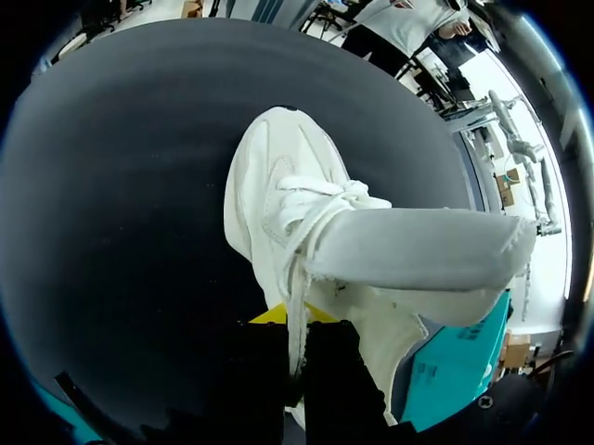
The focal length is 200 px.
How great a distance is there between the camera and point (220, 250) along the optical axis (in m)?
0.151

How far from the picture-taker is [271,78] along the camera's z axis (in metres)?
0.206

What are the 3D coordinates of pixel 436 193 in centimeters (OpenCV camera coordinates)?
(29.9, -7.3, 33.3)

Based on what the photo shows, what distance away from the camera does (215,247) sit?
15.0cm

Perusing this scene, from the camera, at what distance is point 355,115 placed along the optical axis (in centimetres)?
25.9

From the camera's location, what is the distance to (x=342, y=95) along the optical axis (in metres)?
0.257

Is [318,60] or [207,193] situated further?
[318,60]

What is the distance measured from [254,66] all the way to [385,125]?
9.46 inches

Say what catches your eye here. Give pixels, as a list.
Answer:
- tongue (418, 255)

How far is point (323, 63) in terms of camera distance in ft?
0.860

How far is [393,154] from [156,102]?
1.122ft

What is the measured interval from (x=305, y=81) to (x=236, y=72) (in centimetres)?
10.3

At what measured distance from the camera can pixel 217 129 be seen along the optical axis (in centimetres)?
16.6

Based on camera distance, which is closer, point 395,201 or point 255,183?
point 255,183

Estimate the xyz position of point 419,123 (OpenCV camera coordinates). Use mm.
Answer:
(326, -272, 385)

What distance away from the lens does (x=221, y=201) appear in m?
0.158

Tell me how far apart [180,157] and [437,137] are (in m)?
0.643

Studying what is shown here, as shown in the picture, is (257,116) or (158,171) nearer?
(158,171)
